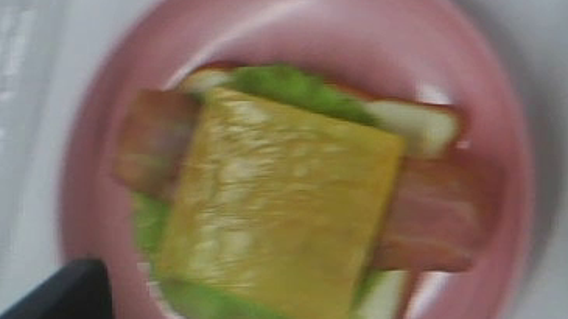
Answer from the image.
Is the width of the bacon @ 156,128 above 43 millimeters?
No
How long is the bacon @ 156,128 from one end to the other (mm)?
~44 millimeters
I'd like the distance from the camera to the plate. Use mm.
~345 millimeters
